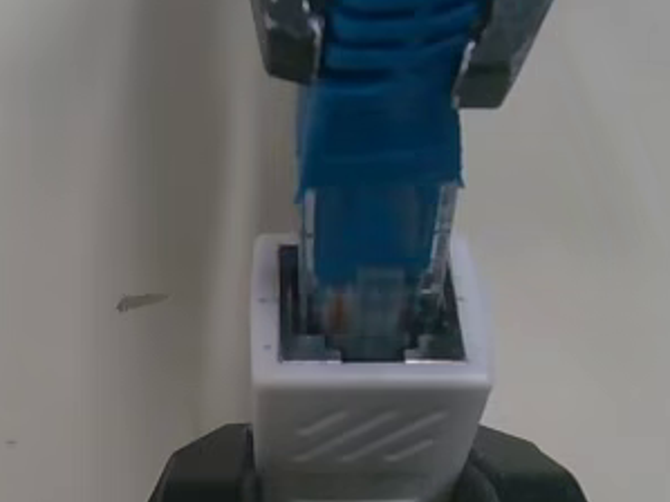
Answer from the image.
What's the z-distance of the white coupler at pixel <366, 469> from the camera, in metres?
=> approximately 0.081 metres
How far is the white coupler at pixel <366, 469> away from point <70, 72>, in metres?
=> approximately 0.109 metres
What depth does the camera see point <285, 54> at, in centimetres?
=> approximately 7.0 centimetres
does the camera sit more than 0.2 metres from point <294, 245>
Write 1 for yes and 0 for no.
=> 0
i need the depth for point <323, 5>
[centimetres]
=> approximately 6.8 centimetres
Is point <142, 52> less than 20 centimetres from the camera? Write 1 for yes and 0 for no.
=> 1
